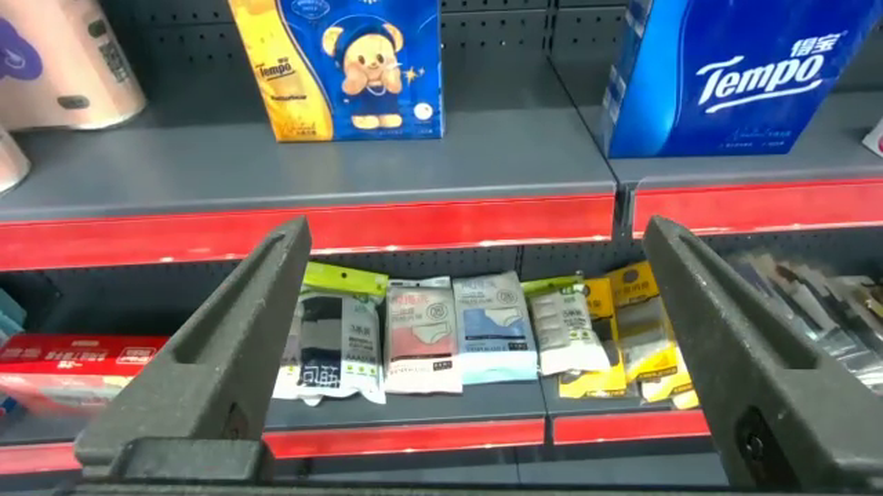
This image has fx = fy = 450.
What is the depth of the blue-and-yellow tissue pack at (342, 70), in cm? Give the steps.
Real size ≈ 16.2 cm
Edges: (253, 70), (440, 70)
Size in the image = 440 − 253 = 187 px
Distance from the camera = focal length × real size ÷ size in the image = 450 × 16.2 ÷ 187 = 39.0 cm
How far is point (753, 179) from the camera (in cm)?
39.2
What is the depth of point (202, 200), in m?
0.367
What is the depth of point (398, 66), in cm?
38.3
